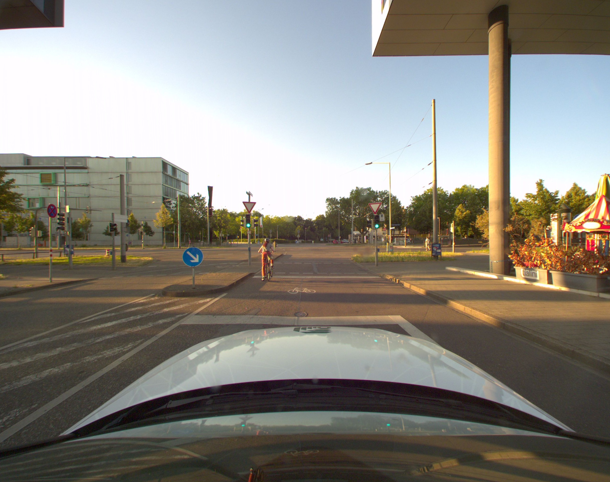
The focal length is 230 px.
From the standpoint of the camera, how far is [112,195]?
228 ft

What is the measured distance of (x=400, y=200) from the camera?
192 ft

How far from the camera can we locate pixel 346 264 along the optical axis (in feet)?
49.5

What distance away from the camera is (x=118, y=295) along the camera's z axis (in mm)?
7136

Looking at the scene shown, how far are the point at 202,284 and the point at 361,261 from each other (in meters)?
11.7

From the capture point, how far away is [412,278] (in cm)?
860

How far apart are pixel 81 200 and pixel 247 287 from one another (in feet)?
297

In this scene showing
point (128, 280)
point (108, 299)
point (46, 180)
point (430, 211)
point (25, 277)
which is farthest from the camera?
point (46, 180)

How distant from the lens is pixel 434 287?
22.6ft

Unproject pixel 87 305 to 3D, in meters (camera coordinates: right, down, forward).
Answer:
(-5.67, 1.64, 6.07)

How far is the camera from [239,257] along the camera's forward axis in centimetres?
2122

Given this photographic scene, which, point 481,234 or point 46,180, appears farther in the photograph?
point 46,180

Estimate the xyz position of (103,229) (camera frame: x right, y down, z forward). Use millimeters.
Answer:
(-60608, -3290, 69752)

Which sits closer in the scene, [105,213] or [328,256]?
[328,256]

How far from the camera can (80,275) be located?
12.4m

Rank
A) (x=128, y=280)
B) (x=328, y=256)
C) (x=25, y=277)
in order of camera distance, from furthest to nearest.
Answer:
(x=328, y=256) → (x=25, y=277) → (x=128, y=280)

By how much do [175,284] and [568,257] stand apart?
38.1ft

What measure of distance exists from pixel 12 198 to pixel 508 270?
1667 inches

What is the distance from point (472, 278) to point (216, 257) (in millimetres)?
20048

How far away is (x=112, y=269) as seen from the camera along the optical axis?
1422 cm

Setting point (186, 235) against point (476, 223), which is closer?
point (476, 223)

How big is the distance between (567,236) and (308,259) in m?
13.9

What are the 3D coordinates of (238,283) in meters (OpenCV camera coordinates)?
(-2.44, 1.53, 8.42)
